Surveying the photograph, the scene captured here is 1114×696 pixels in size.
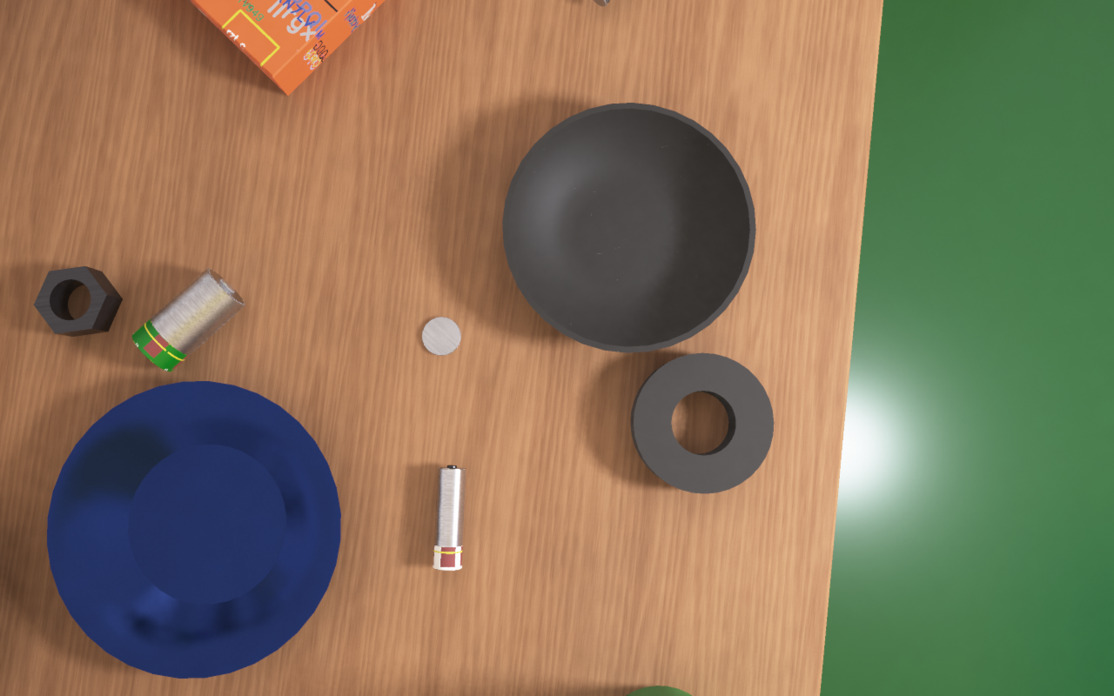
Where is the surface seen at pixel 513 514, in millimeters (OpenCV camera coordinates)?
(-23, 85, 460)

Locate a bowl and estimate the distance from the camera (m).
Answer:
(628, 227), 0.468 m

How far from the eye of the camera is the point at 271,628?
440 mm

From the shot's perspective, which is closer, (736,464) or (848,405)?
(736,464)

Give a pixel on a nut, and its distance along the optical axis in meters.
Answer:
[61, 292], 0.460 meters

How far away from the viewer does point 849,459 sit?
1084 mm

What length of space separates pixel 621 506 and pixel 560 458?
0.040 m

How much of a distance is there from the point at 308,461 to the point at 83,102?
0.749ft

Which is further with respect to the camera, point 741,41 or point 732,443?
point 741,41

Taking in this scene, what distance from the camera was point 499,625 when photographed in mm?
456

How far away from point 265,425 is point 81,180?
167mm

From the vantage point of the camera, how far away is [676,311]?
45.6cm

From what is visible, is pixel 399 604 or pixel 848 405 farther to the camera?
pixel 848 405

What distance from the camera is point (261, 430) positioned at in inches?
17.74

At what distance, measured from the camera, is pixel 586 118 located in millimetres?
448

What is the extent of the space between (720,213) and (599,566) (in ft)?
0.625

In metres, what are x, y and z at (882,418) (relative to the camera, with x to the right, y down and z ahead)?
(0.393, 0.085, 1.087)

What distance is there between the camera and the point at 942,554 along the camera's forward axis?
107.5 cm

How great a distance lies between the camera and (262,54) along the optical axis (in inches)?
17.75
